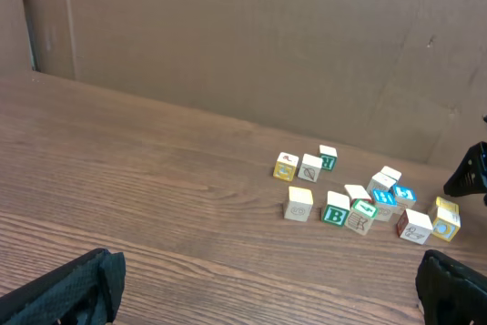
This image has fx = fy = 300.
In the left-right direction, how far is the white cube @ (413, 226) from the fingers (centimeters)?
right 19.9

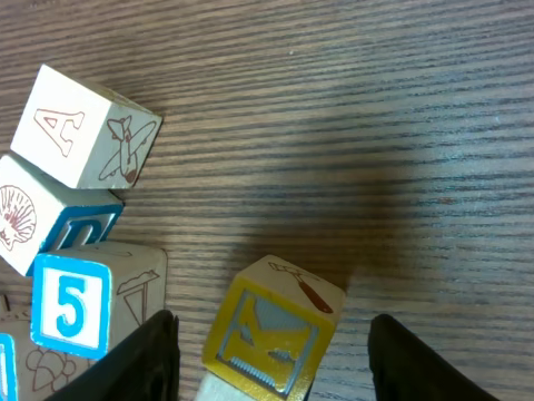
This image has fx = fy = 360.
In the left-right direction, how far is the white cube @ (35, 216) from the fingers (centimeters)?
left 8.0

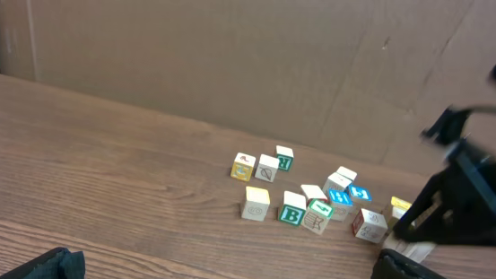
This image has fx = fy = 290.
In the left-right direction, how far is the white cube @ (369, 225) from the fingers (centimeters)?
right 19.9

